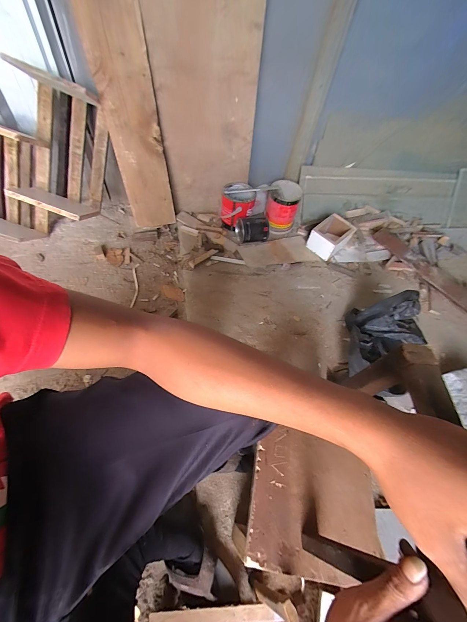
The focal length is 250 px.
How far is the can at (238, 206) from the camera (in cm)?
113.0
